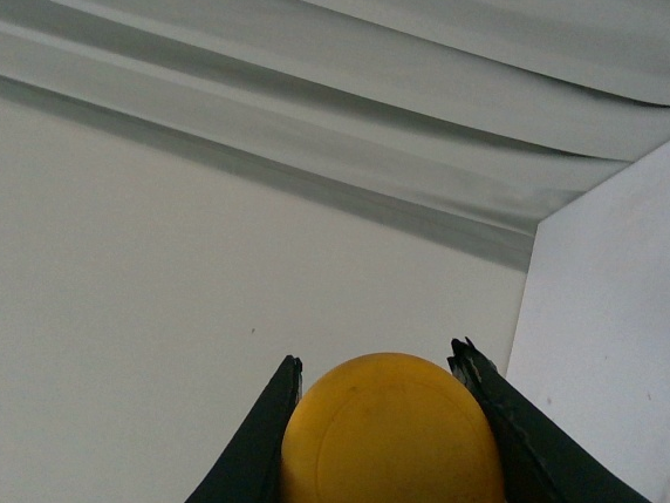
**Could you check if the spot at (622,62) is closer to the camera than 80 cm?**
Yes

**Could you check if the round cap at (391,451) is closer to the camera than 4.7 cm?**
No

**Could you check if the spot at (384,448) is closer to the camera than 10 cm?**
Yes

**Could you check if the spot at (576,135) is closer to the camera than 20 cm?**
No

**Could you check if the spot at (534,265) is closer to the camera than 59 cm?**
No

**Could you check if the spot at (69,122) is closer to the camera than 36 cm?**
No

